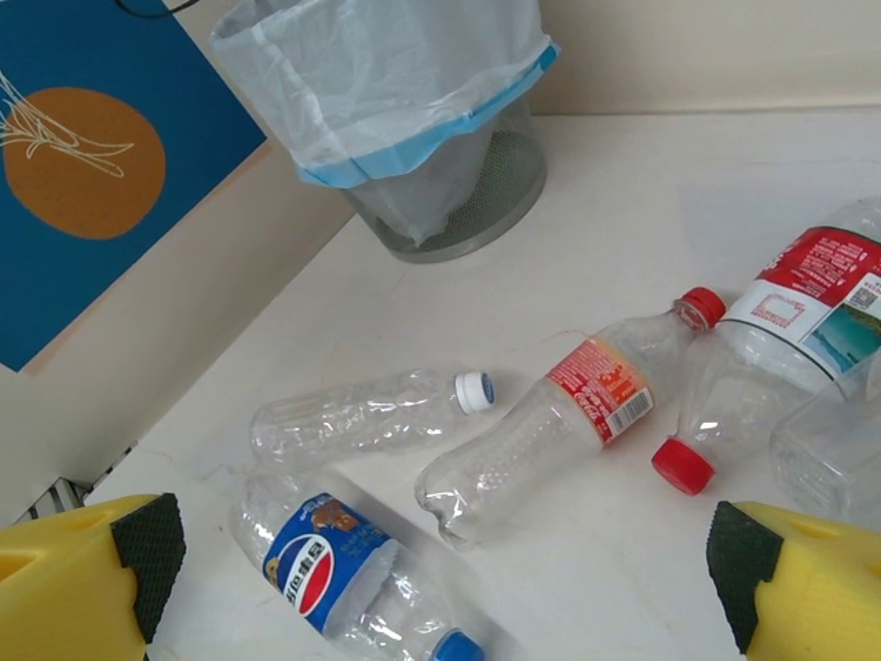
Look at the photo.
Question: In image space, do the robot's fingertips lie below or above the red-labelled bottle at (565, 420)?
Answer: below

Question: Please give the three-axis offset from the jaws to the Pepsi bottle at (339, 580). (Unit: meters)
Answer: left by 0.066 meters, down by 0.226 meters, forward by 0.167 meters

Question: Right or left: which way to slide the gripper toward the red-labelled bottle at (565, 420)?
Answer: right

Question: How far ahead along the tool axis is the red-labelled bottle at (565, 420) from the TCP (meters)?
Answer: 0.209 meters

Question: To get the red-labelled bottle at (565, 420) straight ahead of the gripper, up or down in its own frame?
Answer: down

